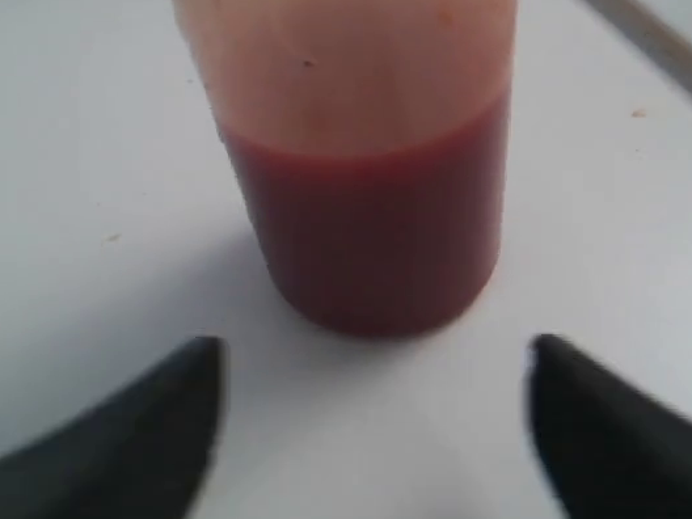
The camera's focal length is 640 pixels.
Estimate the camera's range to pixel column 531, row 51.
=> 10.0 in
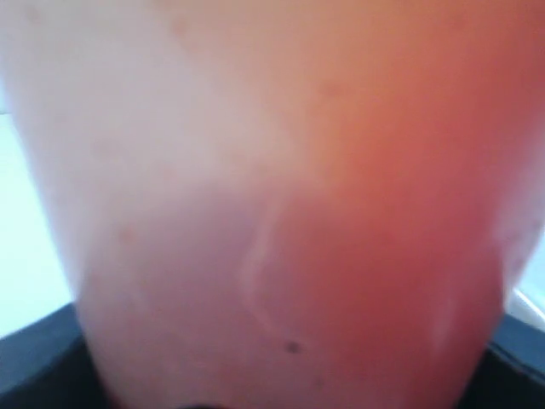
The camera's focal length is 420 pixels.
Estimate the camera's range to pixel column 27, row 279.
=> 8.4 in
